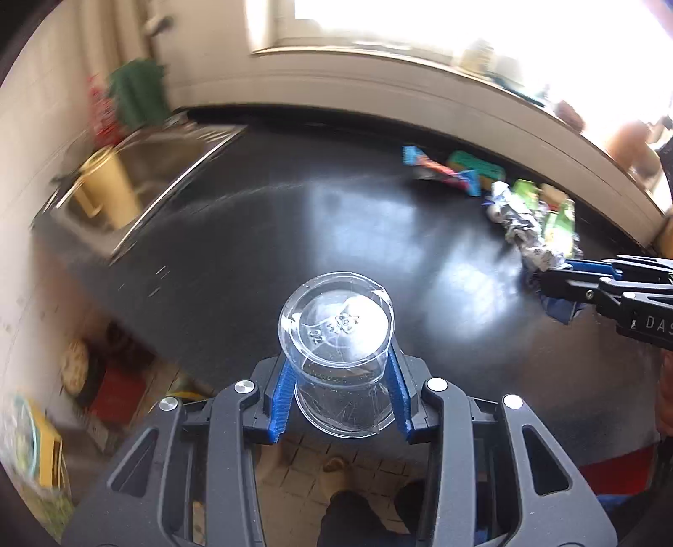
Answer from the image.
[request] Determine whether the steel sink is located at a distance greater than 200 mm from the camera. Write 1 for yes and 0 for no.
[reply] 1
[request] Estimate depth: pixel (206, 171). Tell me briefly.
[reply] About 397 mm from the camera.
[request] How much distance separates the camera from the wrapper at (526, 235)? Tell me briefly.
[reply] 141 mm from the camera.
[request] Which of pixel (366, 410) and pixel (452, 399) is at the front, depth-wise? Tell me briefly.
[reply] That would be pixel (452, 399).
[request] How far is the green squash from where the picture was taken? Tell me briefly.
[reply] This image doesn't seem to have a green squash in it.
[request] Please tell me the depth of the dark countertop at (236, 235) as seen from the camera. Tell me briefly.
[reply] The camera is 311 mm from the dark countertop at (236, 235).
